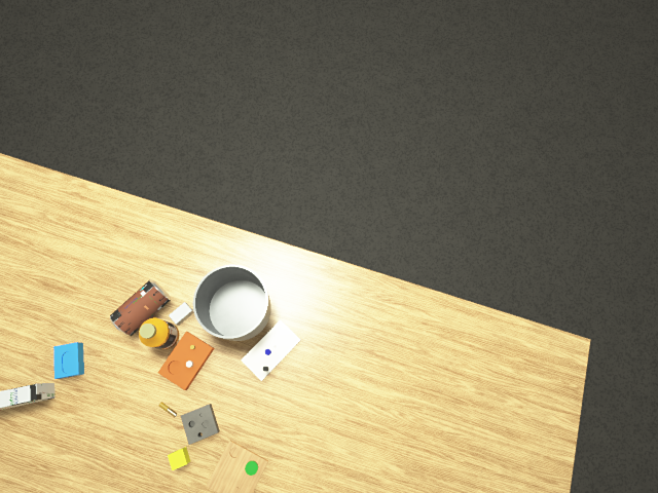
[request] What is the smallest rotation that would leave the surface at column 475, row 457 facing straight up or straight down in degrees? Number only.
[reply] 0
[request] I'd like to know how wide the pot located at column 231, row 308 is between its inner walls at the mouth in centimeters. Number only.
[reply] 14.7
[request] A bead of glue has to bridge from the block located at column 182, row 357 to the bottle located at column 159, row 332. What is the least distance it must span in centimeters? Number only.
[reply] 0.9
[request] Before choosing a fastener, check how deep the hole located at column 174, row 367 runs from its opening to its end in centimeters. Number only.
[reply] 0.7
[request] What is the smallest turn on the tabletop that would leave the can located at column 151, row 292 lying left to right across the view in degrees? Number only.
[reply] 46
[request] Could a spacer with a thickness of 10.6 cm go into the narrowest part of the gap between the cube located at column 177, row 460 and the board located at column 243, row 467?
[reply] No
